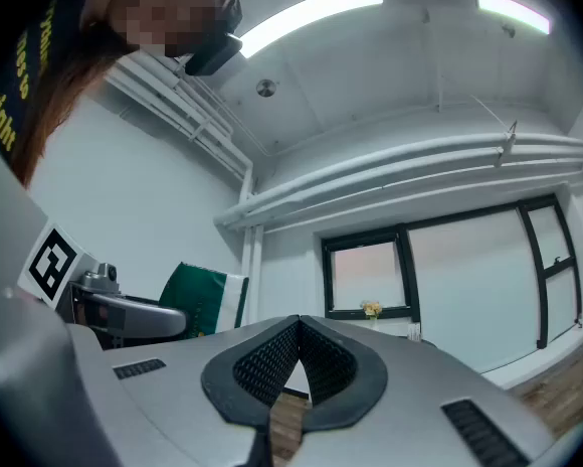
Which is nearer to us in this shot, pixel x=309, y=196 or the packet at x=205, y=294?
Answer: The packet at x=205, y=294.
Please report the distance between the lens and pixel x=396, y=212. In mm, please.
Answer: 1216 mm.
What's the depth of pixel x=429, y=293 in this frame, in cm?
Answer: 105.6 cm.
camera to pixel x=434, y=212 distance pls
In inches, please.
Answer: 44.9 in.
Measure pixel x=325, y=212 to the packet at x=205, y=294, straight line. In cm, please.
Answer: 158.2 cm.
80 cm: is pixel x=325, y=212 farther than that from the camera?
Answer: Yes.
